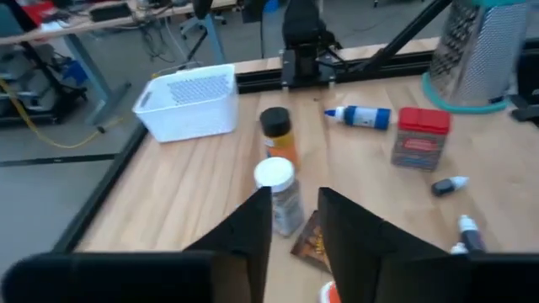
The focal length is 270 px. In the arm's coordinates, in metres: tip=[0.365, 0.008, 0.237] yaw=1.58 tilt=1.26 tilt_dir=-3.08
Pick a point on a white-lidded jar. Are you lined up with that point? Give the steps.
White-lidded jar: pixel (278, 194)
Spot straight below the gripper: below the picture
Error right in the picture ≈ -0.026 m
Error up in the picture ≈ 0.138 m
Picture right, in the arm's axes = (cos(yaw), sin(yaw)) = (cos(1.58), sin(1.58)) = (-0.009, 1.000)
Picture up, in the arm's axes = (-sin(yaw), cos(yaw)) = (-1.000, -0.009)
Move = error right × picture right + error up × picture up = -0.026 × (-0.009, 1.000) + 0.138 × (-1.000, -0.009) = (-0.138, -0.027) m
New position = tip + move = (0.365, 0.008) + (-0.138, -0.027) = (0.227, -0.019) m
Length of the move = √((-0.138)² + (-0.027)²) = 0.141 m
Lined up (within 0.02 m)? 0.141 ≥ 0.02, so no
